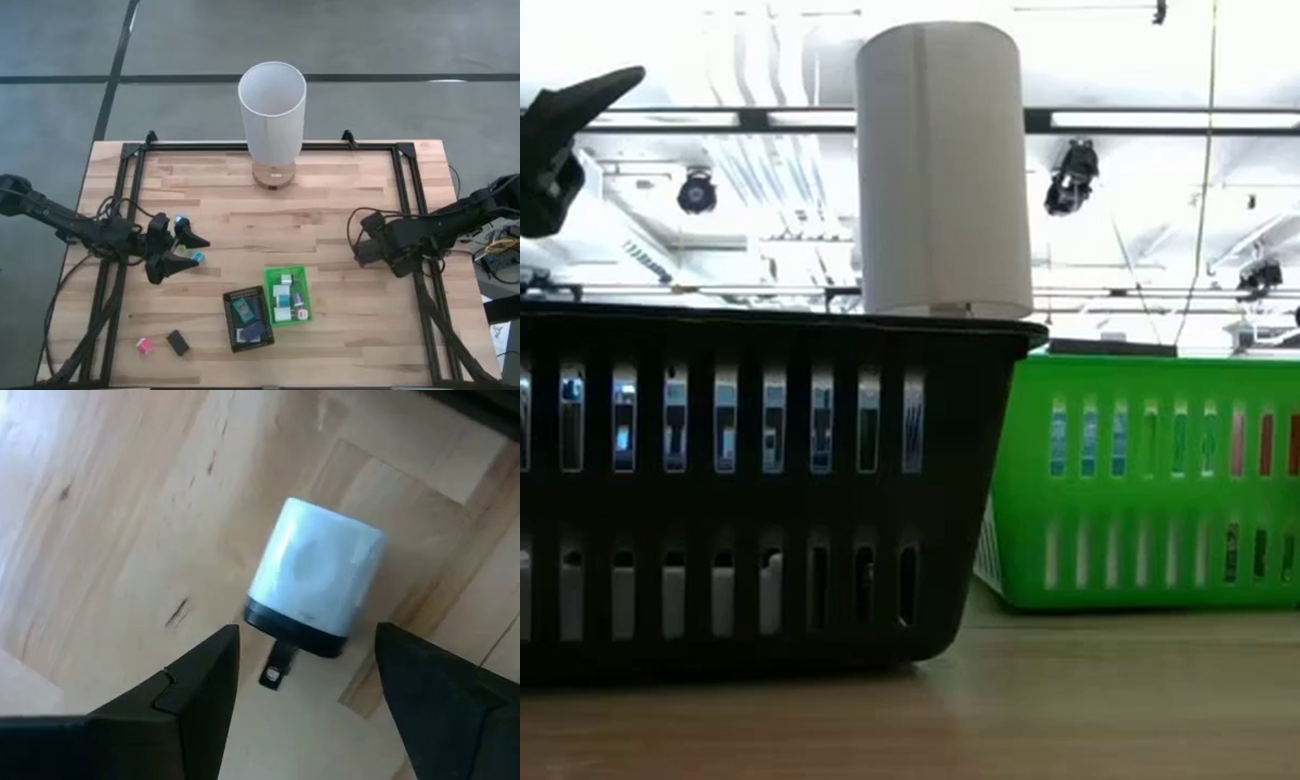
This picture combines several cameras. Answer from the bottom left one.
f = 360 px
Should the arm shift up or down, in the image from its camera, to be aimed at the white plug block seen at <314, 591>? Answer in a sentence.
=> In the camera picture, the vertical way to aim at the white plug block seen at <314, 591> is up.
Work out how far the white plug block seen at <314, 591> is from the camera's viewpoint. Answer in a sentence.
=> The distance between the lens and the white plug block seen at <314, 591> is 0.089 meters.
